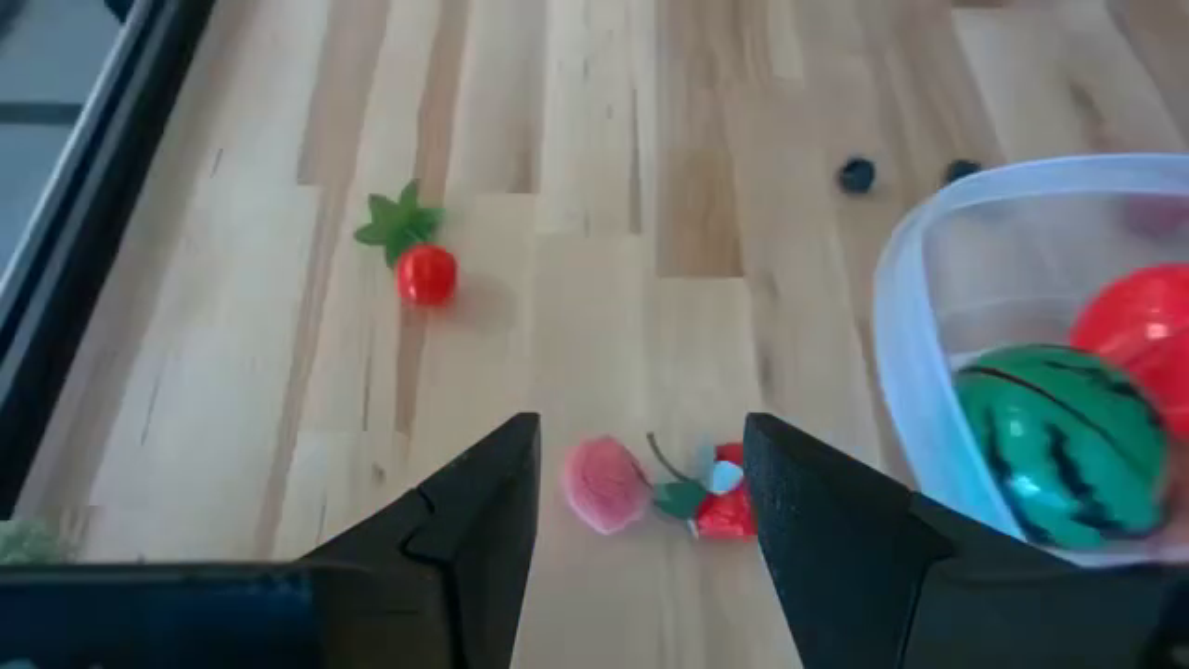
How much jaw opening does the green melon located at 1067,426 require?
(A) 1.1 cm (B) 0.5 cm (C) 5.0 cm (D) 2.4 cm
(C)
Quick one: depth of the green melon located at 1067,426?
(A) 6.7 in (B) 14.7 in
(A)
